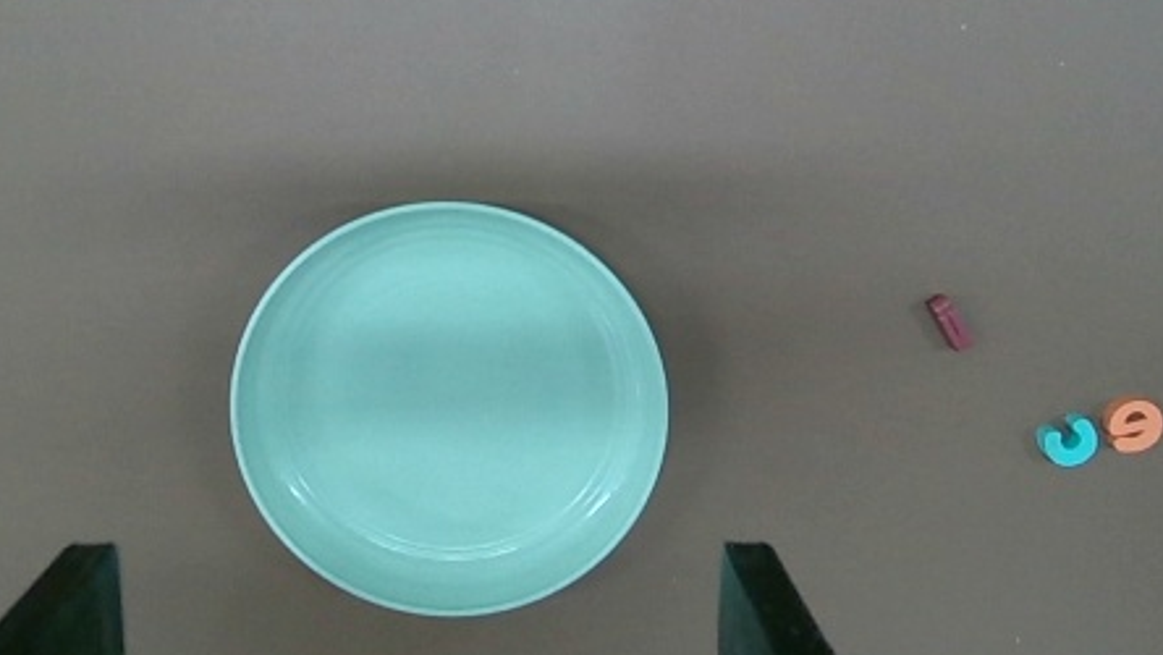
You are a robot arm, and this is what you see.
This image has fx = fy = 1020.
Input: From the camera, how far is the green plate? Reply in plain English.
Output: The green plate sits 482 mm from the camera.
Input: Give your best guess for how wide the green plate is. Reply in plain English.
Output: The breadth of the green plate is about 197 mm.
